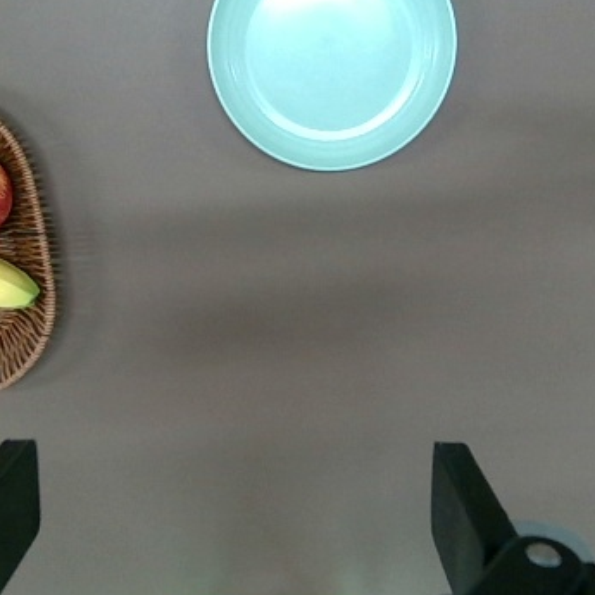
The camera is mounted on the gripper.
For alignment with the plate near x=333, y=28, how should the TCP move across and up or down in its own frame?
5.4 centimeters to the right; 17.1 centimeters up

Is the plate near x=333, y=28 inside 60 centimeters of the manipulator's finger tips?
Yes

